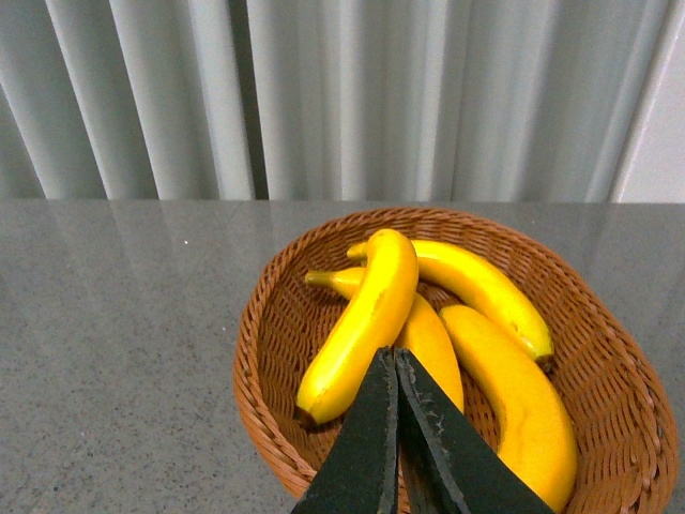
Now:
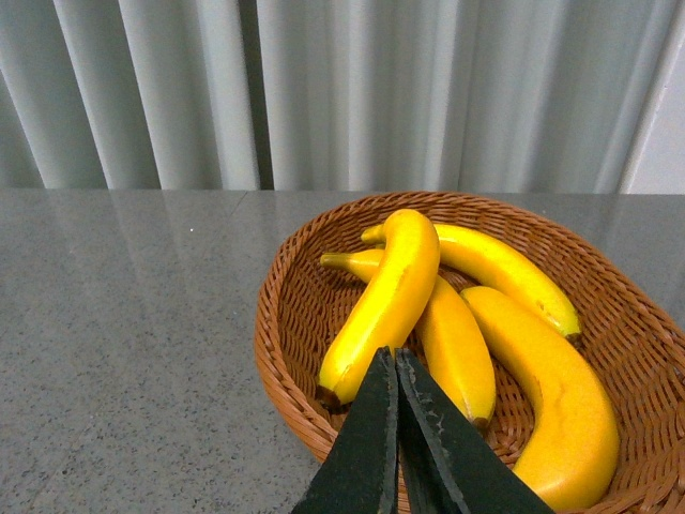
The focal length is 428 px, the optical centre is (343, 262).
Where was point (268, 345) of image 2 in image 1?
[246, 370]
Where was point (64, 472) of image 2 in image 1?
[55, 489]
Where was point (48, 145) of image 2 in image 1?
[48, 156]
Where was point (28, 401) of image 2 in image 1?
[23, 417]
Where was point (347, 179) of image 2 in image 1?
[340, 188]
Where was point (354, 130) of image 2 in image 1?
[346, 140]
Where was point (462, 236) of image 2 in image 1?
[445, 252]
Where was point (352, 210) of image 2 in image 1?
[338, 227]
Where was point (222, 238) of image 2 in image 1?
[215, 250]
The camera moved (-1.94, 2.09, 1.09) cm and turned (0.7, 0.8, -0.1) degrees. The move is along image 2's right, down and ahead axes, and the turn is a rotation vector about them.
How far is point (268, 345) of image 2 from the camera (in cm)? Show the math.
Same point in image 1: (246, 370)
Lens distortion: small
Corrected for the turn = (246, 370) rotated by (-0.7, -0.8, 0.1) degrees = (239, 376)
Parallax in y = 376 − 345 = 31 px
Pixels from centre = 376 − 262 = 114 px
Depth = (focal length × move down − pixels from centre × move ahead) ÷ parallax = (428 × 2.09 − 114 × 1.09) ÷ 31 = (894.52 − 124.26) ÷ 31 = 770.26 ÷ 31 = 24.8 cm
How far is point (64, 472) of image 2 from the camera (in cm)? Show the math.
Same point in image 1: (55, 489)
Lens distortion: small
Corrected for the turn = (55, 489) rotated by (-0.7, -0.8, 0.1) degrees = (44, 497)
Parallax in y = 497 − 472 = 25 px
Pixels from centre = 497 − 262 = 235 px
Depth = (focal length × move down − pixels from centre × move ahead) ÷ parallax = (428 × 2.09 − 235 × 1.09) ÷ 25 = (894.52 − 256.15) ÷ 25 = 638.37 ÷ 25 = 25.5 cm
